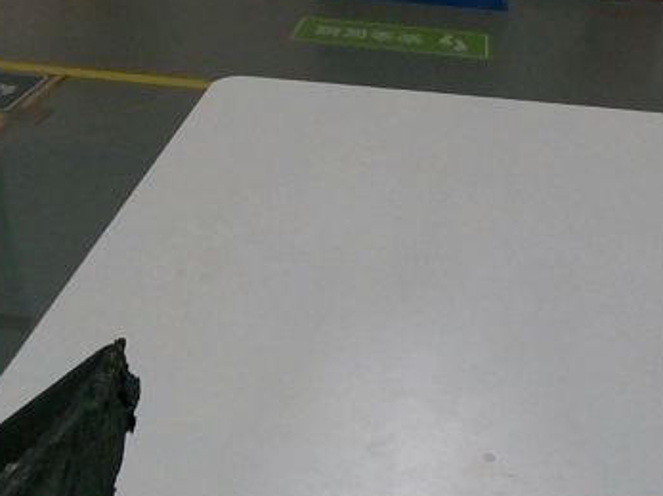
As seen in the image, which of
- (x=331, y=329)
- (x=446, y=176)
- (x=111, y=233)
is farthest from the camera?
(x=446, y=176)

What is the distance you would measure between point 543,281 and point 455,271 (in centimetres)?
5.7

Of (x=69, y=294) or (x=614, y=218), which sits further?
(x=614, y=218)

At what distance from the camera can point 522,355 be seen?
42.7 centimetres

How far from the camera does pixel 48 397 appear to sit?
0.290ft

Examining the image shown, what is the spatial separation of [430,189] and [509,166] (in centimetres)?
8.2

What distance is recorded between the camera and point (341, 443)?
0.370 metres

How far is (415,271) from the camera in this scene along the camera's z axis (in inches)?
19.54

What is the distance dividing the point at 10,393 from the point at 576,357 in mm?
302

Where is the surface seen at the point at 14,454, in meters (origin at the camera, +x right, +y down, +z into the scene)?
(-0.031, 0.021, 0.078)

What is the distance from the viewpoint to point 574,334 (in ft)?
1.459

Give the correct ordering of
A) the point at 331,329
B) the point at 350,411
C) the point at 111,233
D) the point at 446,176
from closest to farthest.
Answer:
the point at 350,411 < the point at 331,329 < the point at 111,233 < the point at 446,176

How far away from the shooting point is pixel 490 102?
738mm

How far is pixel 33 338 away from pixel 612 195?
0.426 meters

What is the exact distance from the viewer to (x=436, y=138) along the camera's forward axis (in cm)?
66.7

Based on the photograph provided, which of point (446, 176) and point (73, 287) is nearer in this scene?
point (73, 287)

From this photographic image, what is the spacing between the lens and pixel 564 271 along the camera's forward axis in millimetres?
500

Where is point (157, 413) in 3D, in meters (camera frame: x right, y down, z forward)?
(-0.086, 0.082, 0.387)

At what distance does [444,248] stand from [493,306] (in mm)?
69

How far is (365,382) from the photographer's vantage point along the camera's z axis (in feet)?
1.335

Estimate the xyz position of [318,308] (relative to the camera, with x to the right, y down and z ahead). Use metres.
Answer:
(-0.008, 0.036, 0.462)

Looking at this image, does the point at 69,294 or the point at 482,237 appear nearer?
the point at 69,294

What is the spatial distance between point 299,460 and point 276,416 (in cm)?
3.1
